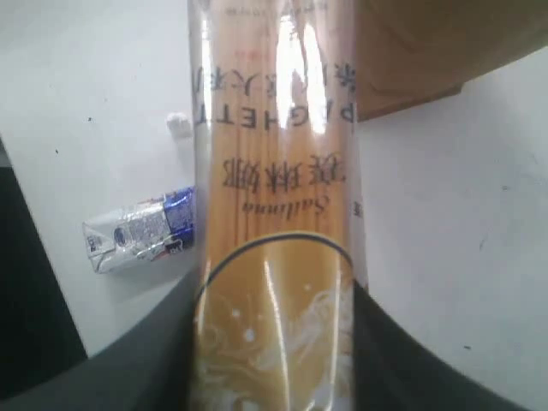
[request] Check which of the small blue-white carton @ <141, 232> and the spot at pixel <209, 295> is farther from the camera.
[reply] small blue-white carton @ <141, 232>
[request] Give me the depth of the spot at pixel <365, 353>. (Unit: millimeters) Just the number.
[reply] 82
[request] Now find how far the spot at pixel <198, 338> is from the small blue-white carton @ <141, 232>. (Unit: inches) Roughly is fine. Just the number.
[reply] 11
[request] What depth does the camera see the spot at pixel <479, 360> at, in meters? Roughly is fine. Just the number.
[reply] 0.42
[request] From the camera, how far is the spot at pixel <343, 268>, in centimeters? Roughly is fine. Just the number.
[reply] 9
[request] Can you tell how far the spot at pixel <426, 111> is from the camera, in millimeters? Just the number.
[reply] 470
